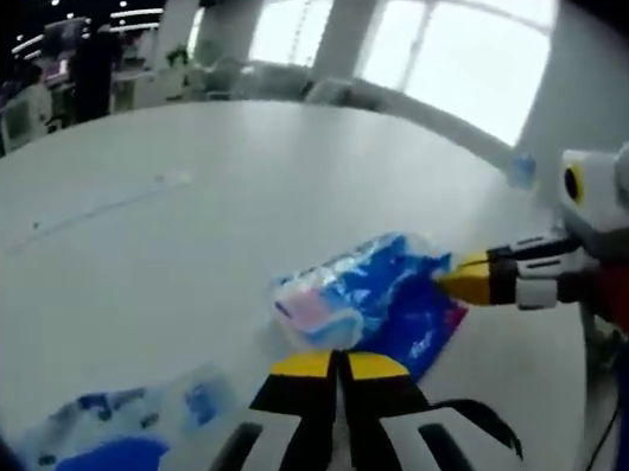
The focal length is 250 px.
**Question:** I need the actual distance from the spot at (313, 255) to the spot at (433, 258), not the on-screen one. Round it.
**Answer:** They're about 4 in apart.

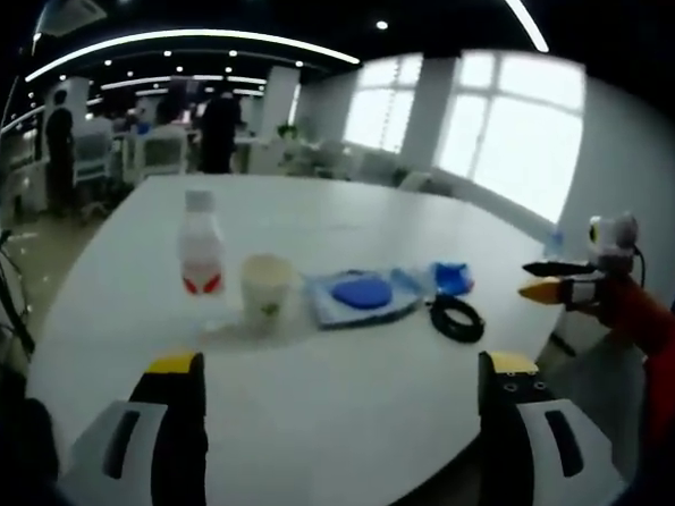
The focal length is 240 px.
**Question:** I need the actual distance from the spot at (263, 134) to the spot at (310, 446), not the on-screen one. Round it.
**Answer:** They're about 234 in apart.

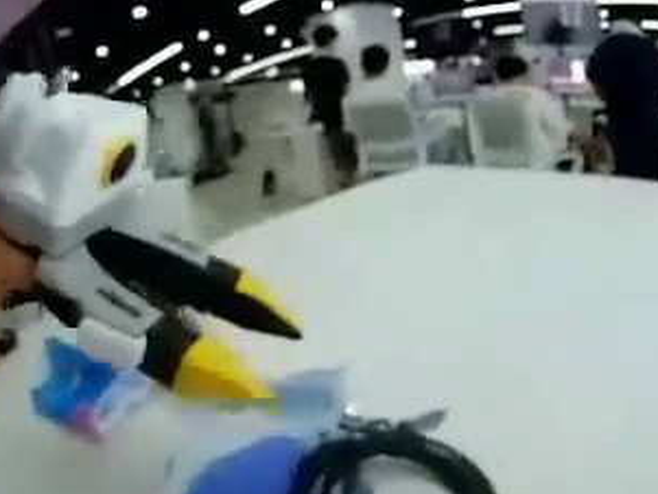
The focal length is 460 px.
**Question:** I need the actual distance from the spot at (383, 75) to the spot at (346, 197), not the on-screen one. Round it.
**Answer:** They're about 88 in apart.

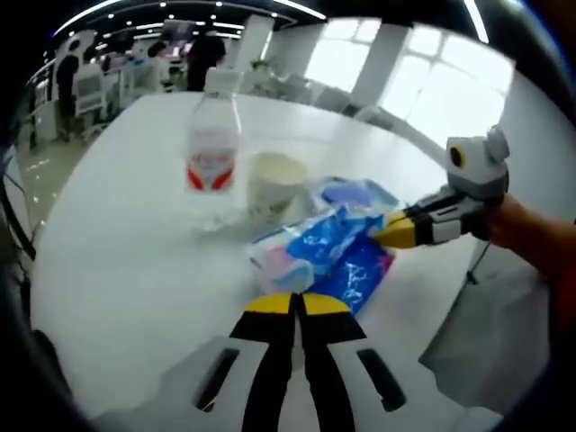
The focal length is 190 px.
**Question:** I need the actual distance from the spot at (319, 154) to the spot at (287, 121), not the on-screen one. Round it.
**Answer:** They're about 11 in apart.

